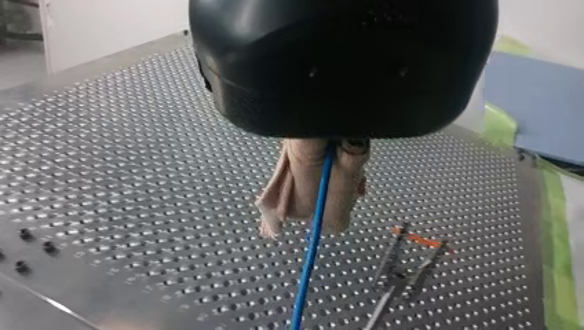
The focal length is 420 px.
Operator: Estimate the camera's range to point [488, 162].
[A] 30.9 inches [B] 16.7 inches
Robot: [A] 30.9 inches
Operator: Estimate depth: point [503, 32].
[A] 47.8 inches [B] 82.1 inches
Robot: [A] 47.8 inches
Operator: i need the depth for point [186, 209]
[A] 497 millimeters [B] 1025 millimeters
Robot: [A] 497 millimeters
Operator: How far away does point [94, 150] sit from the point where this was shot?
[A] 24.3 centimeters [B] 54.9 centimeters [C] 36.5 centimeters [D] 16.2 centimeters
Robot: [B] 54.9 centimeters
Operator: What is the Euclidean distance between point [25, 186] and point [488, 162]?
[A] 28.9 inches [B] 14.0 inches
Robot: [A] 28.9 inches
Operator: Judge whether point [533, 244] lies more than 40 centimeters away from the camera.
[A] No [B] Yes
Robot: [B] Yes
